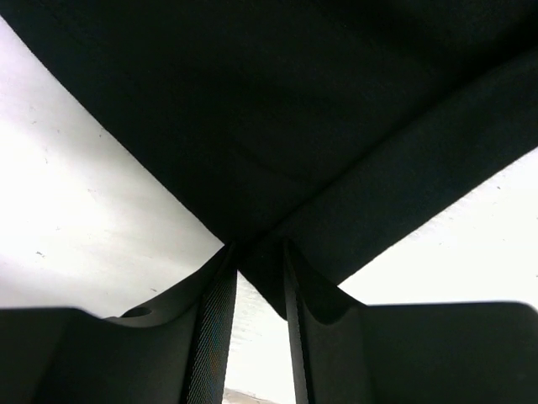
Report fingertip-to-cloth at [277, 109] range. Measure in cm. Answer "N/A" if you can't see it. About 6.0 centimeters from the cloth at [277, 109].
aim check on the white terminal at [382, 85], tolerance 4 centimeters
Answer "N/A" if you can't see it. N/A
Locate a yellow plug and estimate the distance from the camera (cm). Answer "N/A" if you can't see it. N/A
